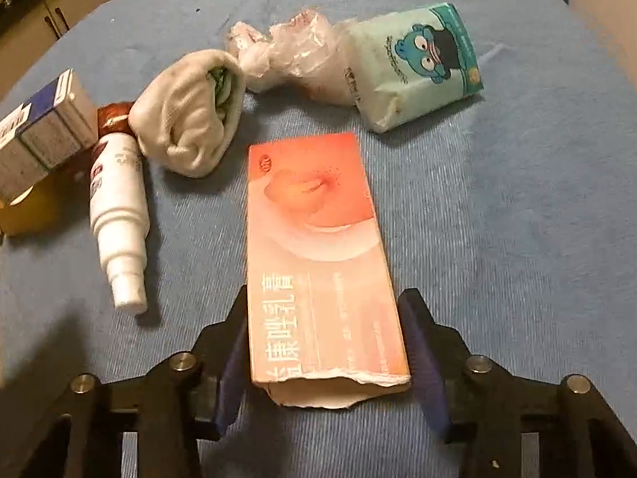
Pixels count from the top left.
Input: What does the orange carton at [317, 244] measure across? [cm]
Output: 4.6 cm
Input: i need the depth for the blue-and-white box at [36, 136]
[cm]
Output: 12.7 cm
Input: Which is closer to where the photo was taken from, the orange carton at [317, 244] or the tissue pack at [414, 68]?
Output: The orange carton
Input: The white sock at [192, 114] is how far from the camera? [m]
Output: 0.143 m
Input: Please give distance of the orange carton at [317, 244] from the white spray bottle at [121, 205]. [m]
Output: 0.088 m
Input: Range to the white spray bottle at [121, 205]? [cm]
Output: 13.2 cm
